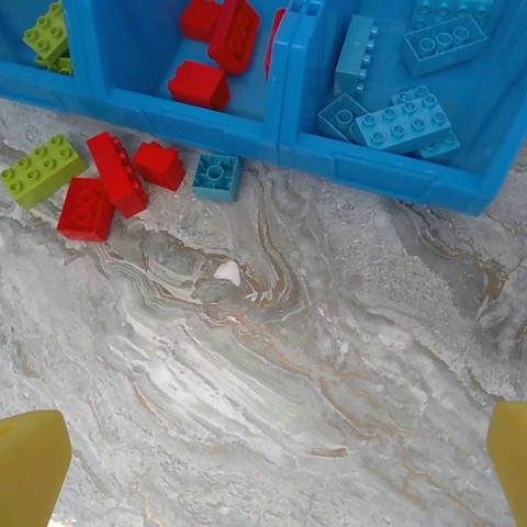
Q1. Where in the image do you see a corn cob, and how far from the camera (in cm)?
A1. no corn cob in this image

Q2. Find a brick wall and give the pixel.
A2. no brick wall in this image

